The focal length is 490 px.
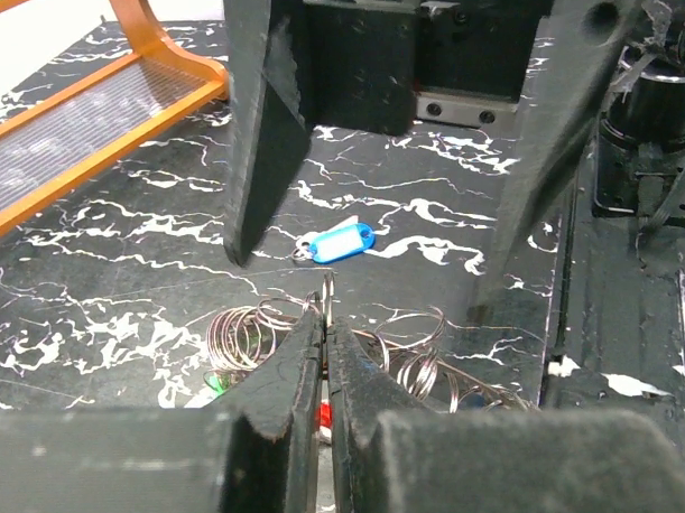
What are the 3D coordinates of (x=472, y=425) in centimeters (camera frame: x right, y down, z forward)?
(0.9, 1.1, 3.3)

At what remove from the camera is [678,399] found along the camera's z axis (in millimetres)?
253

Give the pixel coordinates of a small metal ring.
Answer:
(326, 292)

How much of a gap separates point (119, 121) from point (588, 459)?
0.566 meters

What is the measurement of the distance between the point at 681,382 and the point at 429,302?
141 mm

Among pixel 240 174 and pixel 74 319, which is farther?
pixel 74 319

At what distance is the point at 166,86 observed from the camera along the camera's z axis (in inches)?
21.38

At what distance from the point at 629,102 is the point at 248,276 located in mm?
305

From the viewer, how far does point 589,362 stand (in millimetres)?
275

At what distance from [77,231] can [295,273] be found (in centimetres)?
21.3

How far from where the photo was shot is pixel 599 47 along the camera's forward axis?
0.118 meters

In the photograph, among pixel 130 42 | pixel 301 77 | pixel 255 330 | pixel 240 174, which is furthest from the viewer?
pixel 130 42

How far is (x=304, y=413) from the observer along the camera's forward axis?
0.077 m

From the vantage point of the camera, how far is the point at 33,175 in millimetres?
474

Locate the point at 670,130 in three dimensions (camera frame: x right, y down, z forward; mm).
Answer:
(239, -92, 355)

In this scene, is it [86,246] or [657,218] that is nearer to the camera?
[657,218]

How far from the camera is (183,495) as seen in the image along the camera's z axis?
0.029m

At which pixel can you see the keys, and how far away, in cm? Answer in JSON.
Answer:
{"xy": [336, 243], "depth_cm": 35.4}

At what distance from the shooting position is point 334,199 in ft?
1.297
